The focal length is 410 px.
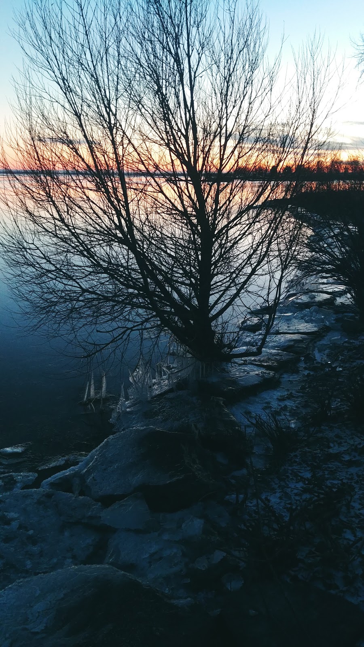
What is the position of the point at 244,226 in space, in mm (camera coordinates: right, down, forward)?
(717, -1104, 4723)

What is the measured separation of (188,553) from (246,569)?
0.38m

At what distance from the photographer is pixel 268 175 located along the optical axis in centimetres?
464

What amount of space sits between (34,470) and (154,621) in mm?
2380

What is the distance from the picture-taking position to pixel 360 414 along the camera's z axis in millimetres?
3570

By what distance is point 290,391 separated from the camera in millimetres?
4617

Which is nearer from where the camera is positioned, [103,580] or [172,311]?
[103,580]

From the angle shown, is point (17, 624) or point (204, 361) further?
point (204, 361)

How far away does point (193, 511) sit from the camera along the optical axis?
9.12 feet

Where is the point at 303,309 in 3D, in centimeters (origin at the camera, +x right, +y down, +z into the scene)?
(249, -29, 848)

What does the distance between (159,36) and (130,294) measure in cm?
258

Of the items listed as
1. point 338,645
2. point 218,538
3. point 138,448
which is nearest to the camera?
point 338,645

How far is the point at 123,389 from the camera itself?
5473mm

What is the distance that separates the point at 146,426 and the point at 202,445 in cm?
58

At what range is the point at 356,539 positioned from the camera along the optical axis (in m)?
2.26

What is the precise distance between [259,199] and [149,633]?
4203 mm

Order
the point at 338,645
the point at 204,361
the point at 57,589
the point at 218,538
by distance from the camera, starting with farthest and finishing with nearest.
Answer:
the point at 204,361
the point at 218,538
the point at 57,589
the point at 338,645

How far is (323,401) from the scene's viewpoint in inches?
148

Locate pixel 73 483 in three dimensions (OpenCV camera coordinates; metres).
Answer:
(-0.90, 1.32, 3.41)

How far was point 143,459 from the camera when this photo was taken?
3.29 meters

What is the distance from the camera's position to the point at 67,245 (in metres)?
4.62

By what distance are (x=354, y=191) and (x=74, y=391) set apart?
7757mm

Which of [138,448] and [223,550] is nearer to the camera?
[223,550]
